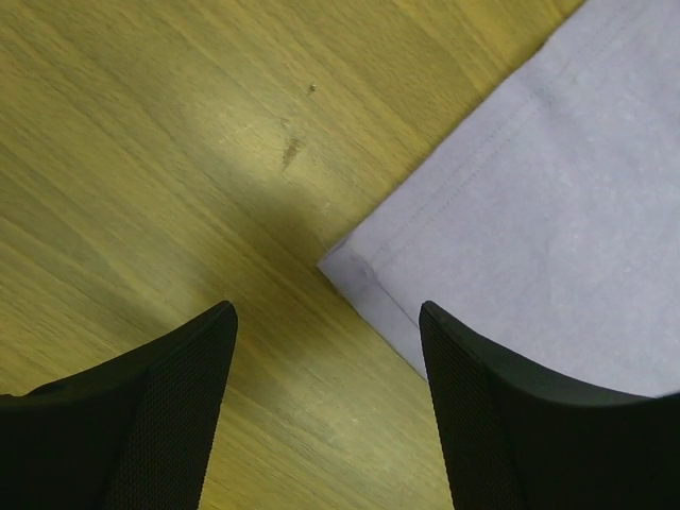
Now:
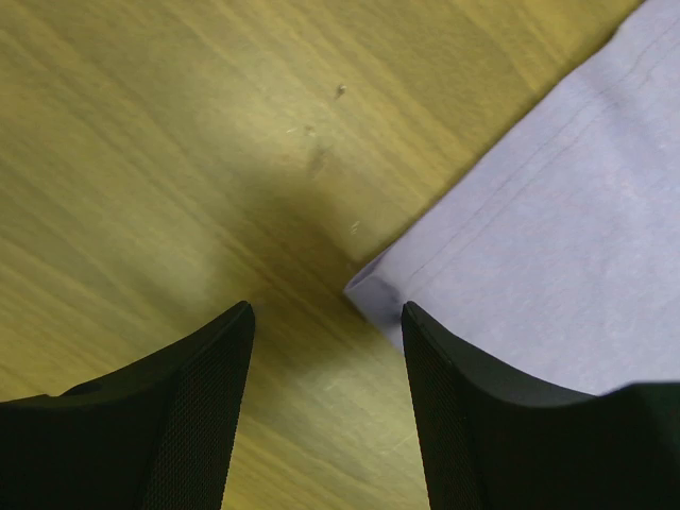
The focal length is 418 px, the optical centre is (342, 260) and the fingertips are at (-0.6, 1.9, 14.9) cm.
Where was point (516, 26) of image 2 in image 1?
[462, 36]
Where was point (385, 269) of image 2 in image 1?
[354, 245]
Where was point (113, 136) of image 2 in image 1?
[107, 124]
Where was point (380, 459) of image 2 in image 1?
[353, 426]
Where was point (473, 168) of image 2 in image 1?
[429, 156]
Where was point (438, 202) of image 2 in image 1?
[399, 186]
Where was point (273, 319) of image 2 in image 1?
[252, 292]
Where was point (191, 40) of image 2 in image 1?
[180, 42]
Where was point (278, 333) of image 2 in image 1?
[257, 306]
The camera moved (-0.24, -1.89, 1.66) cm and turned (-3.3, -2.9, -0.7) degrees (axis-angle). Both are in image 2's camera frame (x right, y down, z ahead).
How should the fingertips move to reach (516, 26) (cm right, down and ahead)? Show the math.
Same point in image 1: (462, 36)
Lens distortion: small
Corrected for the turn = (462, 36) rotated by (3.3, 2.9, 0.7) degrees = (493, 2)
Disparity in y = 2 - 26 = -24 px
Pixels from centre = 2 - 260 = -258 px
Depth = (focal length · move down - pixels from centre · move ahead) / disparity = (418 · (-1.89) - (-258) · 1.66) / (-24) = (-790.02 - (-428.28)) / (-24) = -361.74 / (-24) = 15.1 cm
Right of the camera ≈ 6.4 cm
Down from the camera ≈ -8.6 cm
From the fingertips = (right, down, depth) - fingertips = (6.4, -8.6, 15.1) - (-0.6, 1.9, 14.9) = (7.0, -10.5, 0.2) cm
Between the fingers? no
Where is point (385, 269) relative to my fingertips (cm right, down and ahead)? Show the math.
Same point in image 1: (354, 245)
Lens distortion: small
Corrected for the turn = (354, 245) rotated by (3.3, 2.9, 0.7) degrees = (376, 221)
Disparity in y = 221 - 269 = -48 px
Pixels from centre = 221 - 260 = -39 px
Depth = (focal length · move down - pixels from centre · move ahead) / disparity = (418 · (-1.89) - (-39) · 1.66) / (-48) = (-790.02 - (-64.74)) / (-48) = -725.28 / (-48) = 15.1 cm
Right of the camera = (x - centre x) · depth / focal length = (385 - 342) · 15.1 / 418 = 1.6 cm
Down from the camera = (y - centre y) · depth / focal length = (269 - 260) · 15.1 / 418 = 0.3 cm
From the fingertips = (right, down, depth) - fingertips = (1.6, 0.3, 15.1) - (-0.6, 1.9, 14.9) = (2.2, -1.6, 0.2) cm
Between the fingers? maybe
